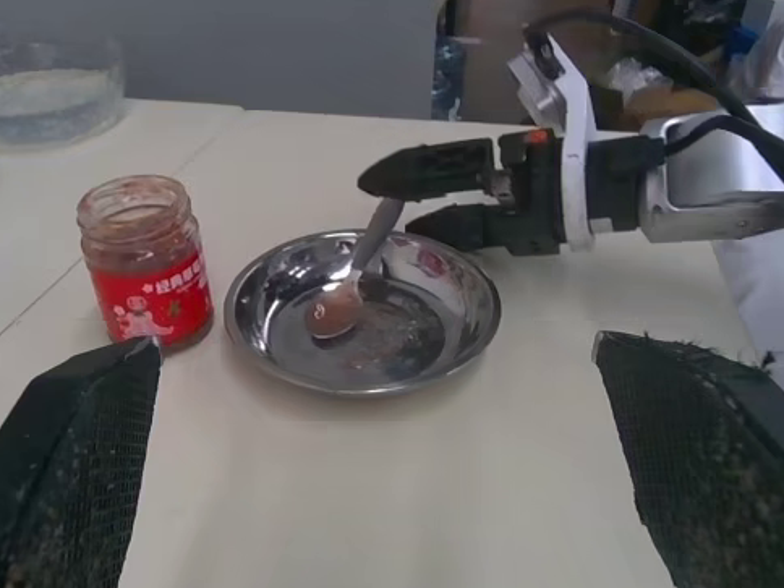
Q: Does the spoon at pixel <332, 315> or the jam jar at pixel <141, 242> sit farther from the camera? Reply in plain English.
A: The spoon is further.
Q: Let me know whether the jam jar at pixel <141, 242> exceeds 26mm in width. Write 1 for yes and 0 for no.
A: 1
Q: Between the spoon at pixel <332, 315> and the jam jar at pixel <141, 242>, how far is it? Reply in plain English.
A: Just about 105mm.
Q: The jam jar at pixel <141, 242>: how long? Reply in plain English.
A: Maybe 85mm.
